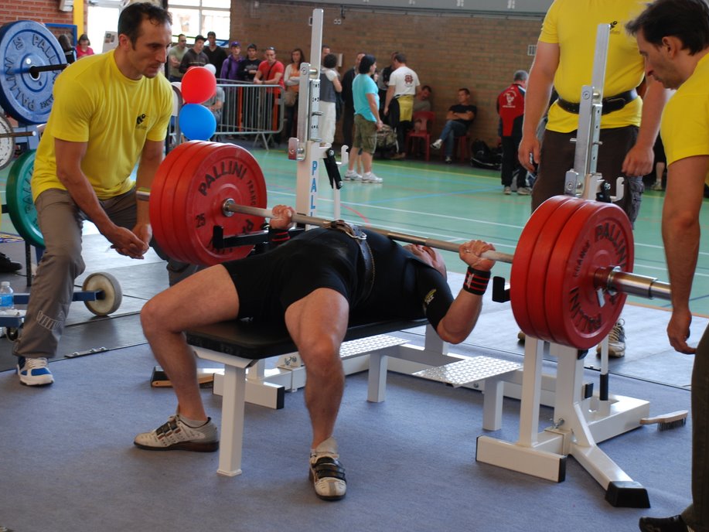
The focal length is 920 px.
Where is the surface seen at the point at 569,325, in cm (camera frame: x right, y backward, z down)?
(57, -246, 16)

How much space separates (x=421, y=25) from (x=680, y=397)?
11477 mm

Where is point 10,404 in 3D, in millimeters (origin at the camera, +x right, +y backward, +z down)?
(-1225, -3279, 491)

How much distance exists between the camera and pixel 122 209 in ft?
12.6

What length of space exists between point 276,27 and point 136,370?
1315 cm

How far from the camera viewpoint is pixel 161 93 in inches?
150

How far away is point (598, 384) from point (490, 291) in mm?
1675

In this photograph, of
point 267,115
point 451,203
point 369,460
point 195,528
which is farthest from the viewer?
point 267,115

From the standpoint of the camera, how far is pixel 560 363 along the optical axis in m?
2.98

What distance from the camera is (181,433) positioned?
2919mm

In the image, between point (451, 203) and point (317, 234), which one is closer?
point (317, 234)

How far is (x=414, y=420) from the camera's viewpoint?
3.36m

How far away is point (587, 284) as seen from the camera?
252cm

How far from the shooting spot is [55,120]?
3.51m

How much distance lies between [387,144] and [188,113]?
703cm

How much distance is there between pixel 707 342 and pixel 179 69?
1335 cm

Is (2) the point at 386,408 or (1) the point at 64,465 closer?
(1) the point at 64,465

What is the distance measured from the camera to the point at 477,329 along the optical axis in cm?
460

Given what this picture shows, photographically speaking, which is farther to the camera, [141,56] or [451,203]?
[451,203]

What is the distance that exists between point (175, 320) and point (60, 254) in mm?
932

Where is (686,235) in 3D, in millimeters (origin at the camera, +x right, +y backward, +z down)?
(771, -2138, -71)

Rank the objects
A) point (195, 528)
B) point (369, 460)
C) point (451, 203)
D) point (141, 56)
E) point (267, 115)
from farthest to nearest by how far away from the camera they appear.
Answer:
point (267, 115), point (451, 203), point (141, 56), point (369, 460), point (195, 528)

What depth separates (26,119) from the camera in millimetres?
4543
